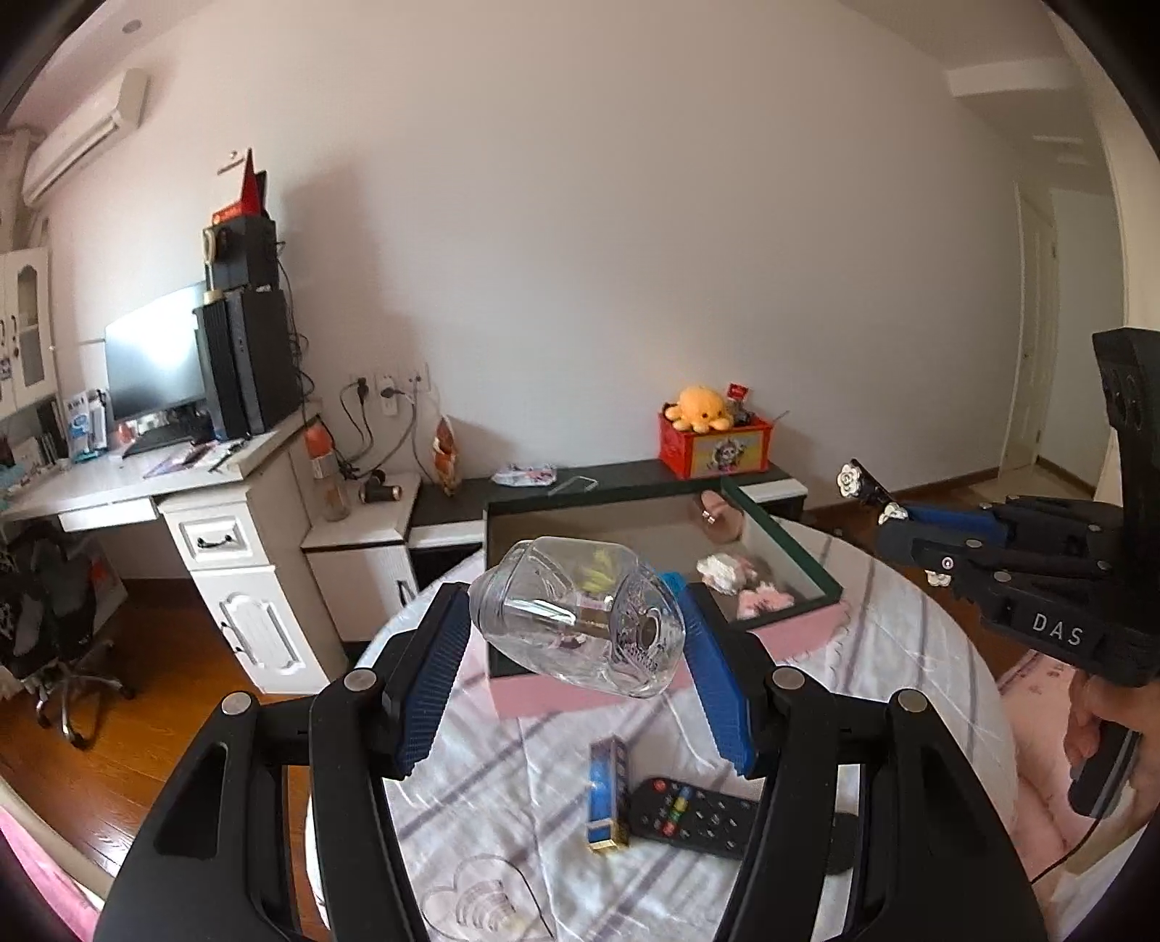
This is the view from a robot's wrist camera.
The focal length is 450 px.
Is the yellow plush toy narrow enough for the robot's fingers, which open to 400 mm? Format: JSON
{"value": true}

In the camera image, is the black remote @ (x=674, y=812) up or down from the box @ (x=739, y=449)? Format: JSON
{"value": "down"}

Benchmarked against the yellow plush toy, is the black remote farther or closer from the viewer's standpoint? Format: JSON
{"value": "closer"}

Camera-relative depth: does the black remote move closer or farther to get to the box @ (x=739, y=449)? Format: JSON
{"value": "farther"}

In this photo, which way must the black remote travel vertically to reach the yellow plush toy: up or down? Format: JSON
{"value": "up"}

